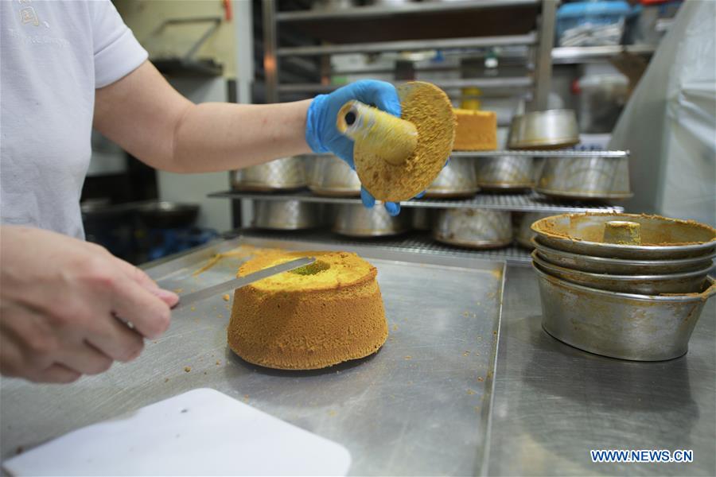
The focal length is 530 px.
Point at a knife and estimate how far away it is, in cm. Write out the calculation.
Location: (242, 281)
Opposite edges: (173, 308), (313, 257)
Span in the image = sqrt((313 - 173)^2 + (308 - 257)^2) = 149 px
True span ≈ 15.0 cm
Distance = focal length * true span / span in the image = 530 * 15.0 / 149 = 53.4 cm
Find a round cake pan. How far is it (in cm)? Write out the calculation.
Location: (628, 280)
Opposite edges: (540, 269), (701, 285)
Span in the image = sqrt((701 - 540)^2 + (285 - 269)^2) = 162 px
True span ≈ 17.4 cm
Distance = focal length * true span / span in the image = 530 * 17.4 / 162 = 56.9 cm
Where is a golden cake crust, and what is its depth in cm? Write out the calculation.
Location: (309, 313)
Opposite edges: (229, 324), (382, 300)
Span in the image = sqrt((382 - 229)^2 + (324 - 300)^2) = 155 px
True span ≈ 17.3 cm
Distance = focal length * true span / span in the image = 530 * 17.3 / 155 = 59.2 cm
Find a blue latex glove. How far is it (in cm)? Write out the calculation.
Location: (339, 141)
Opposite edges: (350, 84), (363, 203)
Span in the image = sqrt((363 - 350)^2 + (203 - 84)^2) = 120 px
True span ≈ 16.4 cm
Distance = focal length * true span / span in the image = 530 * 16.4 / 120 = 72.4 cm
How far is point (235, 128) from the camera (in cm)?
76.2
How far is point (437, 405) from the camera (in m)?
0.523
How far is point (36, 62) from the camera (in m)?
0.613
